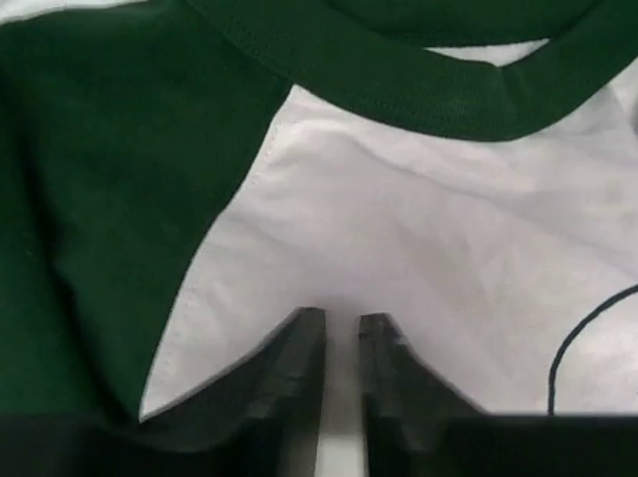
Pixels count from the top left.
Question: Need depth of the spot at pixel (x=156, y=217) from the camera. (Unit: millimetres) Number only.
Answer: 162

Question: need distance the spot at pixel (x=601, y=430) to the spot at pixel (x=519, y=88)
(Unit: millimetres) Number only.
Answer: 171

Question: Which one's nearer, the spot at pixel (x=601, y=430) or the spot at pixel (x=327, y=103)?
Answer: spot at pixel (x=601, y=430)

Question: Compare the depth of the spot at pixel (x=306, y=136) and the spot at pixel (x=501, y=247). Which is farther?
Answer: spot at pixel (x=306, y=136)

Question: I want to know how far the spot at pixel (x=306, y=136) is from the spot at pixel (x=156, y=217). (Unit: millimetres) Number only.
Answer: 54

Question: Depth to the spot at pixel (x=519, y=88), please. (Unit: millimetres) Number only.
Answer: 183

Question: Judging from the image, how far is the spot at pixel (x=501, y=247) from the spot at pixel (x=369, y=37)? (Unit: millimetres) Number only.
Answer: 76

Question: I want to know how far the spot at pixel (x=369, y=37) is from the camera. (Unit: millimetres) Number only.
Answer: 174

